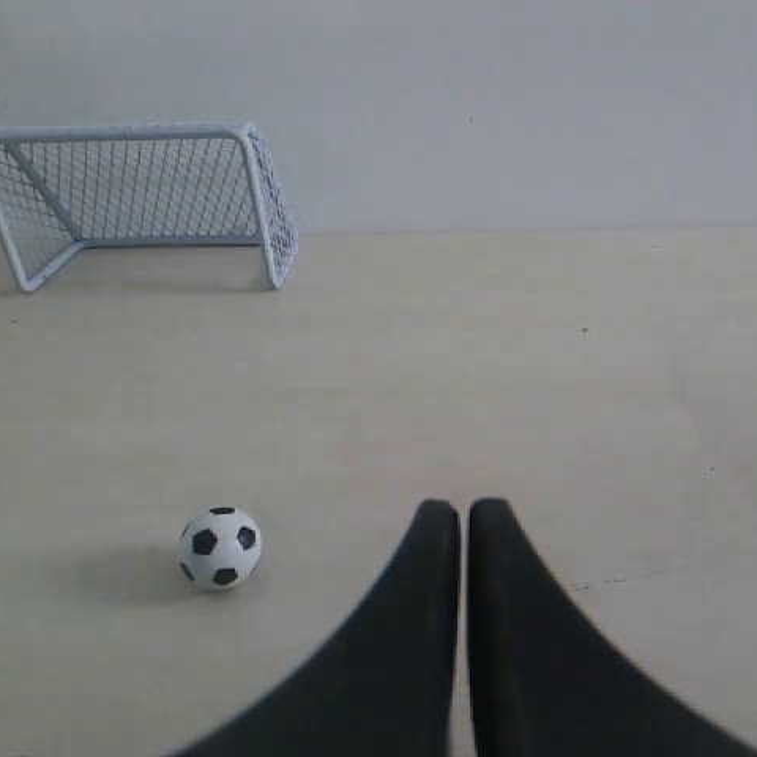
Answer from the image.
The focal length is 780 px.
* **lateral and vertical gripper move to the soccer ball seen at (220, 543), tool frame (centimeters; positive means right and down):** (-10.7, 12.7)
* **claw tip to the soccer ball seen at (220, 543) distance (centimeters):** 25.0
